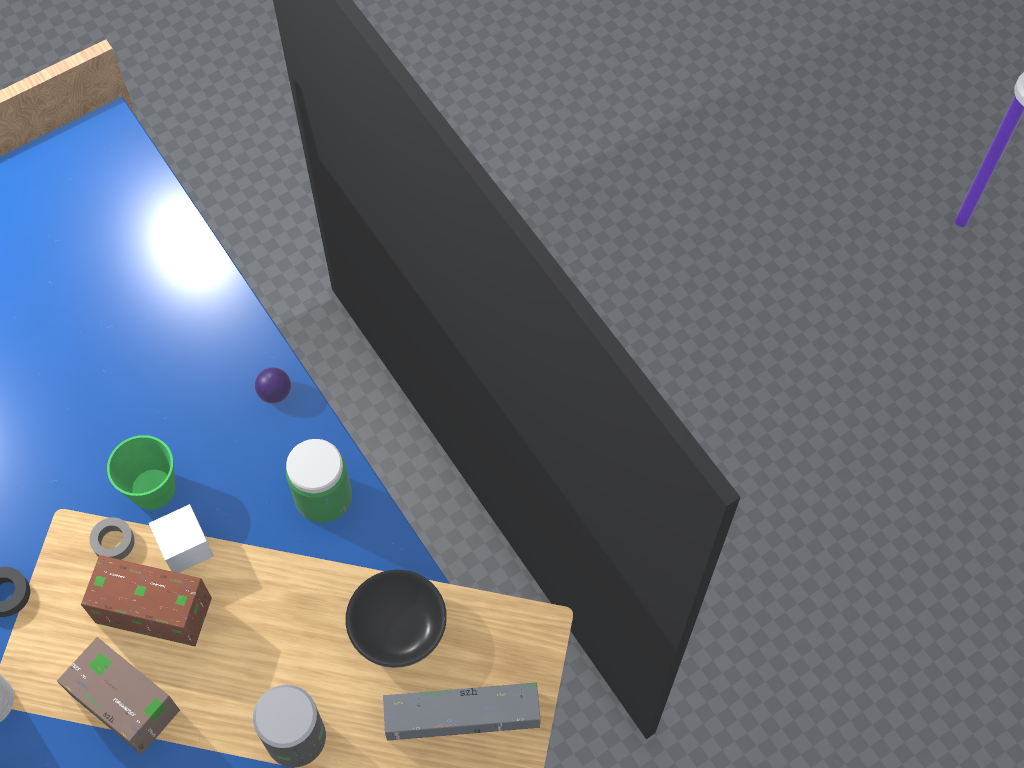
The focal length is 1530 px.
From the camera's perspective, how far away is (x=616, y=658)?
8.577ft

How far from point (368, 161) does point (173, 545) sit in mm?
724

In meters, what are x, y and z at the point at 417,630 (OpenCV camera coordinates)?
(-0.119, 0.310, 1.922)

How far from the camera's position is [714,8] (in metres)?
3.482

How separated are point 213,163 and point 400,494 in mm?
879

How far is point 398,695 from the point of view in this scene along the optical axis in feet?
6.064

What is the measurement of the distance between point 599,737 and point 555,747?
3.20 inches

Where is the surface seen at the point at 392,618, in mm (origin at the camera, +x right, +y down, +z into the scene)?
(-151, 296, 1929)

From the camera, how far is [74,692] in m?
1.820

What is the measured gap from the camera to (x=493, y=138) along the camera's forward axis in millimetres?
3320

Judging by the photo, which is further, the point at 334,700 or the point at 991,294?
the point at 991,294

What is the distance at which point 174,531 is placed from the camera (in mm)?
1925

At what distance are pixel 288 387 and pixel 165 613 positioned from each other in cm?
35.4

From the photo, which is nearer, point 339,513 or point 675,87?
point 339,513

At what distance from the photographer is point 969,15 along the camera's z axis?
3475 mm

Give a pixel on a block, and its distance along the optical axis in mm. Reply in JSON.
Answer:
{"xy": [181, 539], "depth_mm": 1921}

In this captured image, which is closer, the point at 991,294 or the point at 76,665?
the point at 76,665

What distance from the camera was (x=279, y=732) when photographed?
175.8cm
